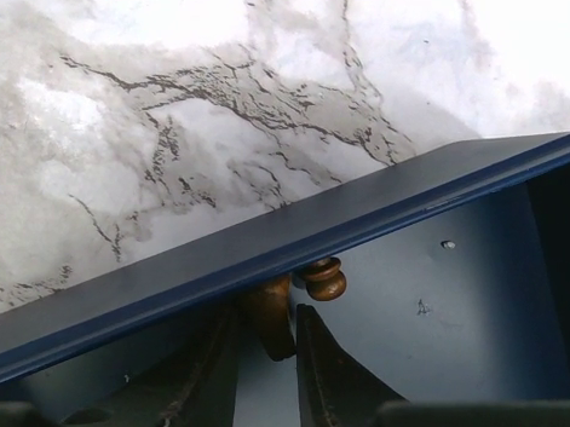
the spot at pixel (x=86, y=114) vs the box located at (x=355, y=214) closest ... The box located at (x=355, y=214)
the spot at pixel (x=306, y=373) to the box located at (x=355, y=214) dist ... 1.3 inches
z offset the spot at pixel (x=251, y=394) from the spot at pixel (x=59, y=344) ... 2.6 inches
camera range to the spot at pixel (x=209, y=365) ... 3.7 inches
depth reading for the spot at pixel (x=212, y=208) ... 5.9 inches
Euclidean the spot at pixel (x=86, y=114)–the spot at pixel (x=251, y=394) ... 3.6 inches
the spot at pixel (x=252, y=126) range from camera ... 6.0 inches
